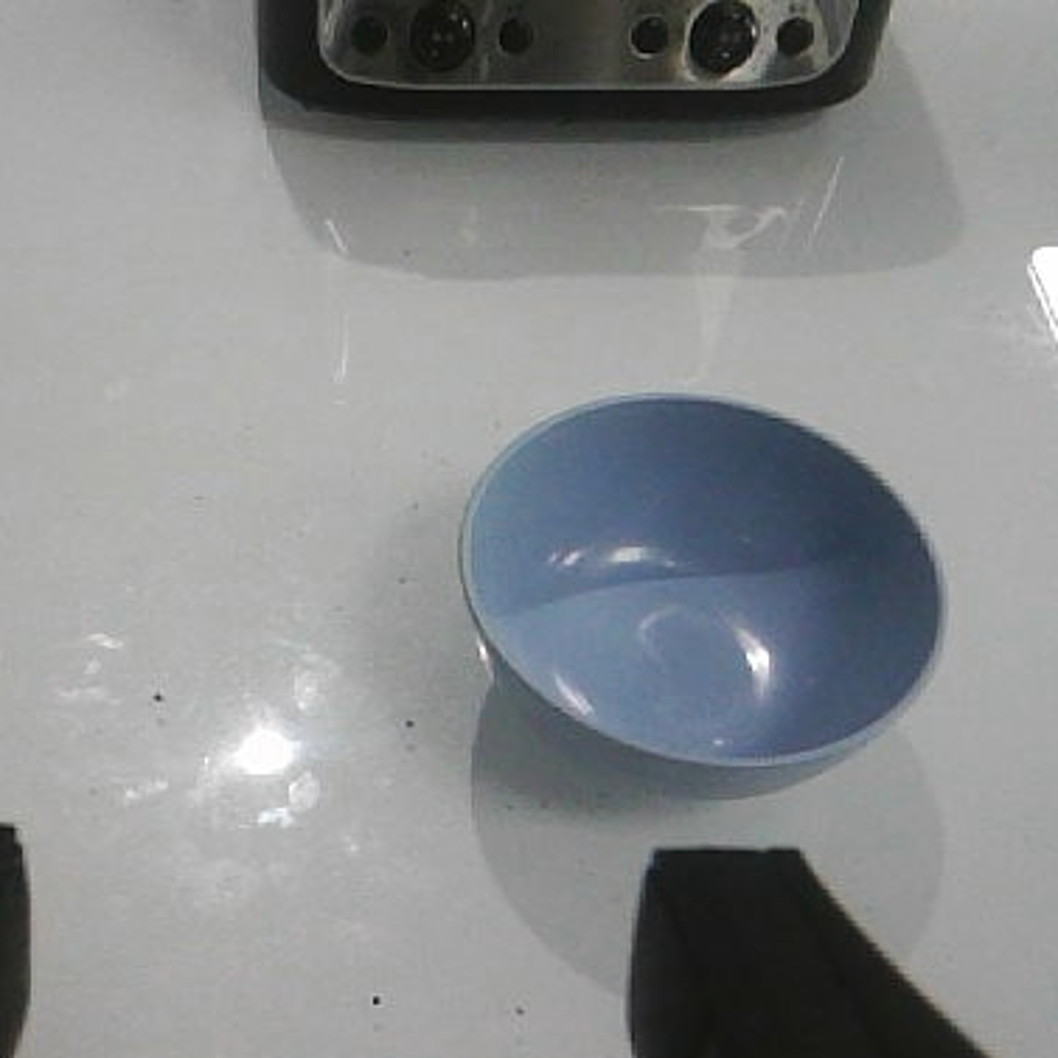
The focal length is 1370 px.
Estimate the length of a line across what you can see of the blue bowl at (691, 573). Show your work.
Actual size ≈ 13.2 cm
Opposite edges: (501, 455), (896, 711)
Apparent size = sqrt((896 - 501)^2 + (711 - 455)^2) = 471 px
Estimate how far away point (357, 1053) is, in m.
0.360
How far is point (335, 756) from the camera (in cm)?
41.4
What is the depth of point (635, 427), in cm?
43.5
